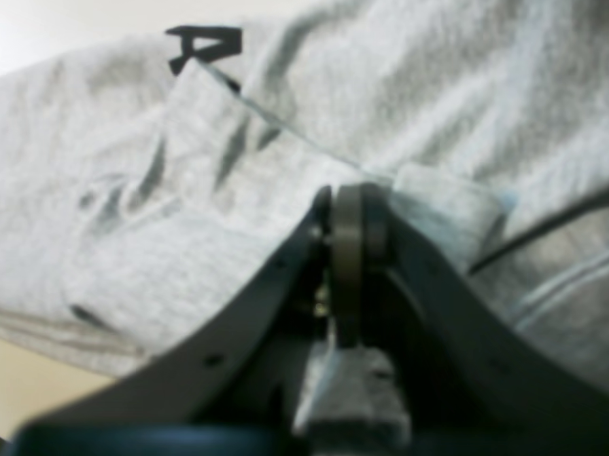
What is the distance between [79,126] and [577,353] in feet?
0.776

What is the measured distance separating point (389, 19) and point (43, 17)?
20.8 centimetres

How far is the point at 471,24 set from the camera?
4.66 inches

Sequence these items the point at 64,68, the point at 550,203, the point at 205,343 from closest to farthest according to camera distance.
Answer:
the point at 205,343 → the point at 550,203 → the point at 64,68

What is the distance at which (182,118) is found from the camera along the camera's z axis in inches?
6.34

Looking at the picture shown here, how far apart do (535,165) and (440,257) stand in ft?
0.183

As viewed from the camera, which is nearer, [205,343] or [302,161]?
[205,343]

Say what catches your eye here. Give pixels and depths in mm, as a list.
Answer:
- black letter [204, 45]: 174 mm
- t-shirt [462, 89]: 123 mm

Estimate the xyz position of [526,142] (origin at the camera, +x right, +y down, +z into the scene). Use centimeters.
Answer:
(7.0, -2.7, 11.0)

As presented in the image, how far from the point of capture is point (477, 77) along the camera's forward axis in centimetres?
12.1

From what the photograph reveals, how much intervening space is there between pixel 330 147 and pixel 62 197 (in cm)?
13.0

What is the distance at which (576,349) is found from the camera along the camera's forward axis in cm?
9.1

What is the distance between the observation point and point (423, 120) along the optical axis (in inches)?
5.05

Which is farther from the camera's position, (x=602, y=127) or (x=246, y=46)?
(x=246, y=46)

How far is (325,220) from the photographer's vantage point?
10.1 cm

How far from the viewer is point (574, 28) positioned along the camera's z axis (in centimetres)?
10.3

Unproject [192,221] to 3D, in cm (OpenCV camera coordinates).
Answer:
(-4.2, -0.2, 15.2)

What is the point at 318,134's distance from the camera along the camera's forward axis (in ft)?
0.482
